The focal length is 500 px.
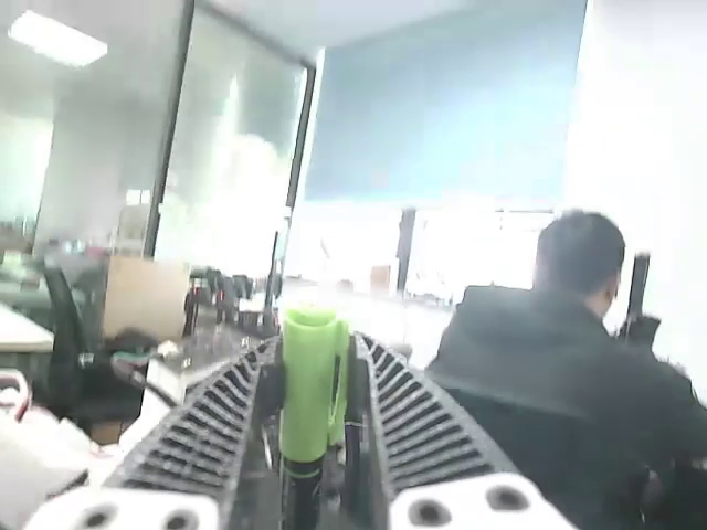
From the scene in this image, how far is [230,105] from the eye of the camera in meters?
3.223

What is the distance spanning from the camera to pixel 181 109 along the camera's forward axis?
9.968ft

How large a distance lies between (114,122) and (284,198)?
1.134 meters

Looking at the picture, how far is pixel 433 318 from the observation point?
8.672 ft

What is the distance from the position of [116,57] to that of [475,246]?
2.198 metres

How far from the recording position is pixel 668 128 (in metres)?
1.954

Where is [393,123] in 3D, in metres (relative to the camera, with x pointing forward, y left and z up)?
(2.888, -0.270, 0.797)

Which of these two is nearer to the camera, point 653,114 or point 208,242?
point 653,114

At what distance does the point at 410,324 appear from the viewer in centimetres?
273.2

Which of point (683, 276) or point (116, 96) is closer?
point (683, 276)

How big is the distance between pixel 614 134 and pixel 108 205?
2.520 m

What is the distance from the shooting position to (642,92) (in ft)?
6.667

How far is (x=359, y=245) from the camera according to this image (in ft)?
9.819

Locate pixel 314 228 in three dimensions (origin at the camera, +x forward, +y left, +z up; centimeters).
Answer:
(323.2, 21.1, 21.5)

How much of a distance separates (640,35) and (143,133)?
251.0 cm

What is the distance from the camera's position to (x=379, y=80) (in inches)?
117.88

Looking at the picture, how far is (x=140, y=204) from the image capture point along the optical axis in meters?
2.856

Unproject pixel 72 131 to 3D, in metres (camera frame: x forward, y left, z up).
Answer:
(2.648, 1.445, 0.681)

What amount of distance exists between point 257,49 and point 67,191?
1.510 meters

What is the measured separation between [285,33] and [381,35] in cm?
73.7
